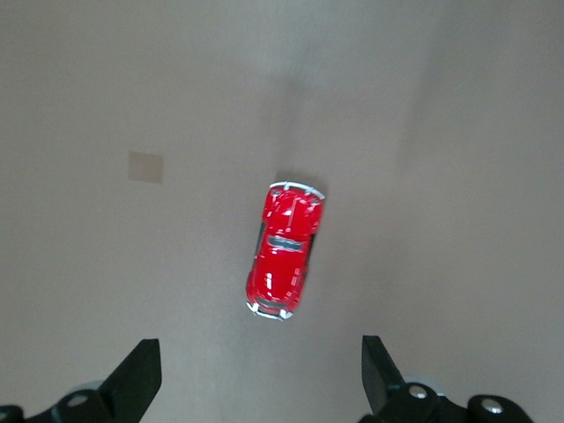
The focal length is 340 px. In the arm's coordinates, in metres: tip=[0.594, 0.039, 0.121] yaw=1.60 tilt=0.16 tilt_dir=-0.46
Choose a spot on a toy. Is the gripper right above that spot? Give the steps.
Toy: at (284, 251)
Where the gripper would land: (281, 266)
Gap right in the picture ~ 0.002 m
Gap up in the picture ~ 0.012 m
Picture right, in the arm's axes = (cos(yaw), sin(yaw)) = (cos(1.60), sin(1.60)) = (-0.029, 1.000)
Picture up, in the arm's axes = (-sin(yaw), cos(yaw)) = (-1.000, -0.029)
Move = gap right * picture right + gap up * picture up = 0.002 * (-0.029, 1.000) + 0.012 * (-1.000, -0.029) = (-0.012, 0.002) m
Goal = tip + move = (0.594, 0.039) + (-0.012, 0.002) = (0.582, 0.041) m
Distance to move = sqrt((-0.012)**2 + 0.002**2) = 0.012 m
Lined up (within 0.02 m)? 0.012 < 0.02, so yes
